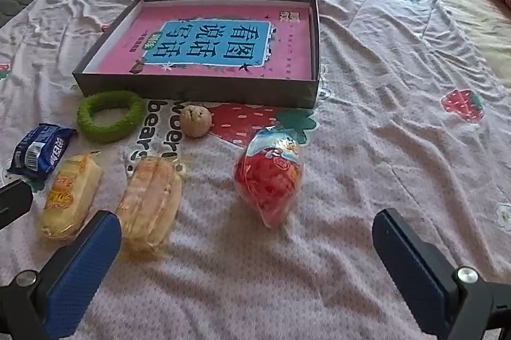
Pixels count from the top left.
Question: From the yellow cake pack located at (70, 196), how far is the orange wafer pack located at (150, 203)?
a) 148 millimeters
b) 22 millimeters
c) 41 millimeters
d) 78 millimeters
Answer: d) 78 millimeters

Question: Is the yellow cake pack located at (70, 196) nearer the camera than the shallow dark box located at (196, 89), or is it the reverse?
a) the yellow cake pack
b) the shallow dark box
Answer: a) the yellow cake pack

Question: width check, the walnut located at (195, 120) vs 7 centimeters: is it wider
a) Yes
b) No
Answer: b) No

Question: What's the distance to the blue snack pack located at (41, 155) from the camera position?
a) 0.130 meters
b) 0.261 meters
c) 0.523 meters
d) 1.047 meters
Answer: b) 0.261 meters

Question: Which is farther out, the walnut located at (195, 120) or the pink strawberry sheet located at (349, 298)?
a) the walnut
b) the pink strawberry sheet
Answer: a) the walnut

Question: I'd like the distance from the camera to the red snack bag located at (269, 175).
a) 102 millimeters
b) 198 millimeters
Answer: b) 198 millimeters

